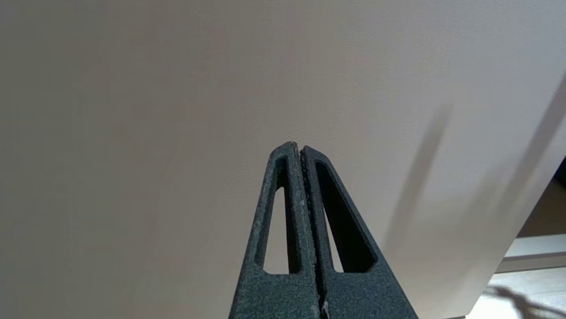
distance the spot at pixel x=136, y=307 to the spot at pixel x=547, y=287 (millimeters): 926
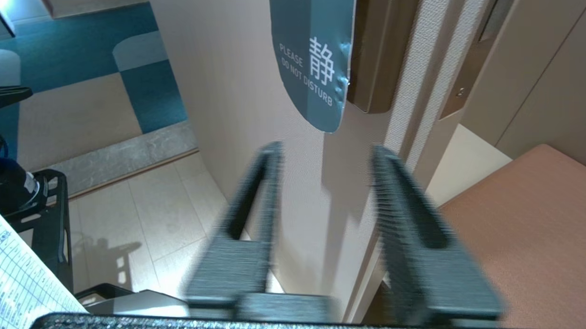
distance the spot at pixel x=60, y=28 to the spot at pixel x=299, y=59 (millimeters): 3042
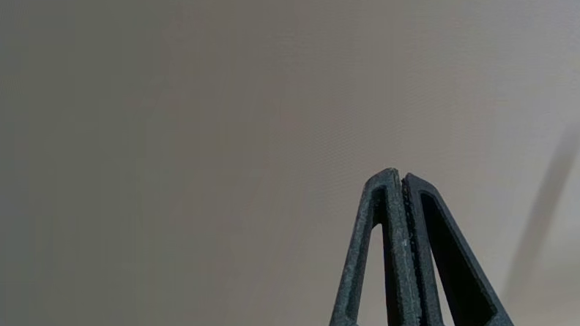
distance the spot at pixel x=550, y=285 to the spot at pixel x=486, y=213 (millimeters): 190
